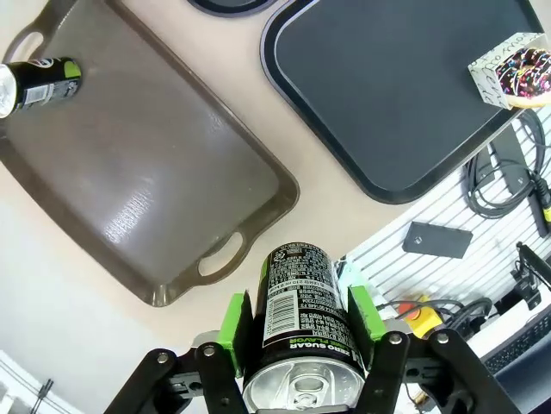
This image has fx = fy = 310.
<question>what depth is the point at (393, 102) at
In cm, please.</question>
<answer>Estimated at 31.4 cm.</answer>
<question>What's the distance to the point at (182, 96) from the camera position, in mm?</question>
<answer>It's roughly 314 mm from the lens.</answer>
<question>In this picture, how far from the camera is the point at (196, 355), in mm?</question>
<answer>The depth is 96 mm.</answer>
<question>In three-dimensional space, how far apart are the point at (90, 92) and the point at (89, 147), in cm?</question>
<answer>7.0 cm</answer>
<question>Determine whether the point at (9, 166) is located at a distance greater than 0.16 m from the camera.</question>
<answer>Yes</answer>
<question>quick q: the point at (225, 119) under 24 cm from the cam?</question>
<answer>No</answer>
